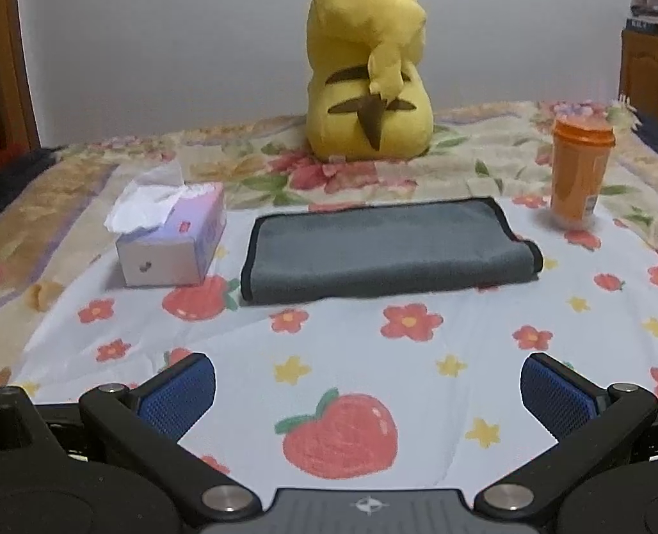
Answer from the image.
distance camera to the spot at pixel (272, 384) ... 35.5 centimeters
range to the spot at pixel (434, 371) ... 35.5 centimeters
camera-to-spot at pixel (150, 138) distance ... 103.0 centimeters
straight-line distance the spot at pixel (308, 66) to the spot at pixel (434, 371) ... 157.9 centimeters
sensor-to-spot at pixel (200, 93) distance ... 171.7 centimeters
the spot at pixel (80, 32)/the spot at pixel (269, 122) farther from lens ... the spot at pixel (80, 32)
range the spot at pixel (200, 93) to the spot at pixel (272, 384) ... 162.4 centimeters
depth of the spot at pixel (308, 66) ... 168.5 centimeters
